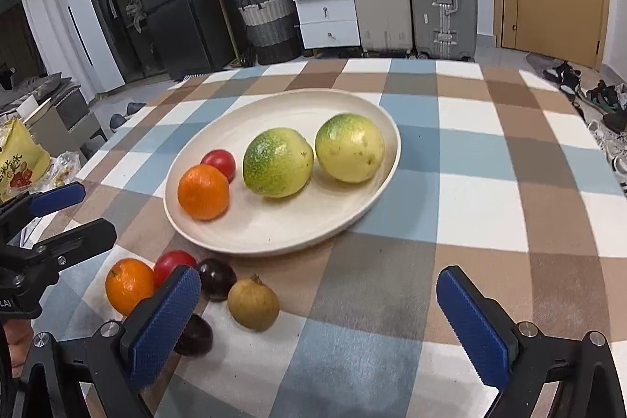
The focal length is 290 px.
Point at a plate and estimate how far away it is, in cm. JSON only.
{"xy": [286, 227], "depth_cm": 21.7}
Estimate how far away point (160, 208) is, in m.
0.268
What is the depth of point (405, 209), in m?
0.213
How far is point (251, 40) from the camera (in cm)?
183.2
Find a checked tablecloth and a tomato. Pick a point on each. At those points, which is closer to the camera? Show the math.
Checked tablecloth: at (491, 202), depth ≈ 19.9 cm
Tomato: at (218, 163), depth ≈ 24.3 cm
Comparison: 19.9 < 24.3
Closer to the camera: checked tablecloth
